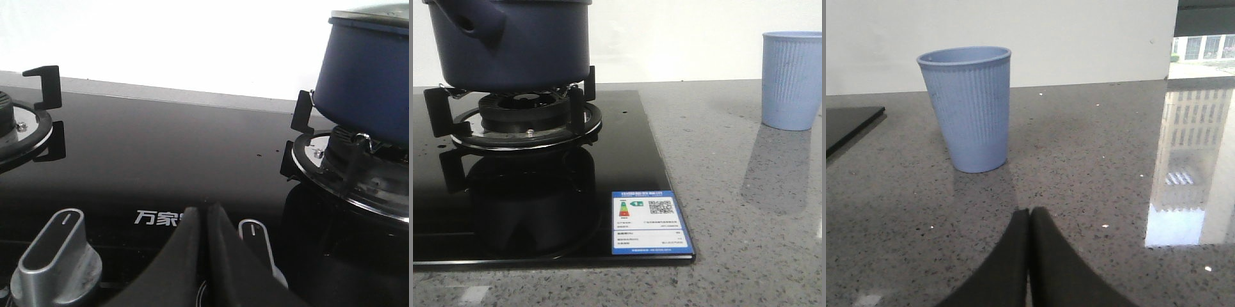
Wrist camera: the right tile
Prompt: From end to end, how long is the cup at (969, 106)? I need it in mm. Number only.
Response: 125

Prompt: How wide should I open the fingers to get around the cup at (969, 106)? I need it in mm. Number only.
Response: 66

Prompt: How far from the camera would you say the speckled counter at (1190, 198) is? I need it in mm. Number only.
Response: 251

Prompt: how far away is the cup at (969, 106) from the speckled counter at (1190, 198)
I need it in mm. Number only.
Response: 194

